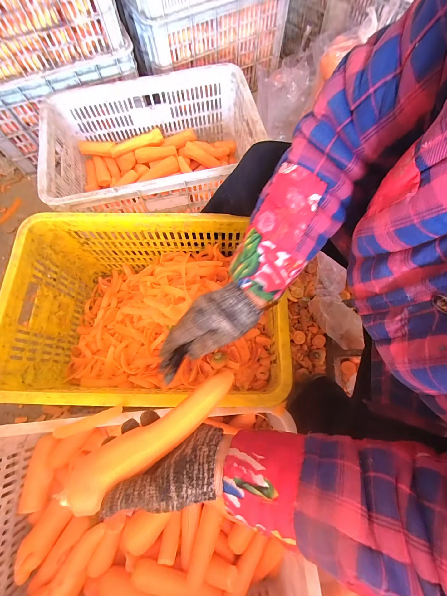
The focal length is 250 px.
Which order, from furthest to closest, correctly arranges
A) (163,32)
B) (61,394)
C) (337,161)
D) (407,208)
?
(163,32), (61,394), (337,161), (407,208)

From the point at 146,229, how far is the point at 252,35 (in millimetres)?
878

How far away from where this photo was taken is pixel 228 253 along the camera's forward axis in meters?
0.640

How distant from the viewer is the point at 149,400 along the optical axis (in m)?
0.409

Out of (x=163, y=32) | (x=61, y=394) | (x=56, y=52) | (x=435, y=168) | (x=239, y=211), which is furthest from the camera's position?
(x=163, y=32)

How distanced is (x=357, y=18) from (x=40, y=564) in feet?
5.421

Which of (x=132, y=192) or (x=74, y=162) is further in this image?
(x=74, y=162)

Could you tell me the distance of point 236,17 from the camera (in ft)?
2.614

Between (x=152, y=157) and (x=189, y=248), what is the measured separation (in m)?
0.375

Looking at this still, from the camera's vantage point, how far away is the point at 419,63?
166 millimetres

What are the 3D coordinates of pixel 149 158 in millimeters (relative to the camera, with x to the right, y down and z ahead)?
(-228, -433, 778)

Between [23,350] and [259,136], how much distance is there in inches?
27.63

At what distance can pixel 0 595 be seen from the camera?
42.4 cm

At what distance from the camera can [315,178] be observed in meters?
0.259

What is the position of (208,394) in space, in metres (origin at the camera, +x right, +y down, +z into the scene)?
(-0.017, 0.110, 0.285)

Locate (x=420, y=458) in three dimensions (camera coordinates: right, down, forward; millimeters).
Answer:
(174, 142, 222)

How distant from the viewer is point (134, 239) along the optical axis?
58.1 centimetres

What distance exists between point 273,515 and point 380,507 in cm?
8.6

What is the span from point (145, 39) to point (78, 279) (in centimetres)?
76.8

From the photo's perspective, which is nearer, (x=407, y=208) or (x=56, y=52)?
(x=407, y=208)

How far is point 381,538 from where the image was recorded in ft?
0.615

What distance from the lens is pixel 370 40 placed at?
211 millimetres

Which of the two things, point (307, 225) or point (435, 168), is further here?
point (307, 225)
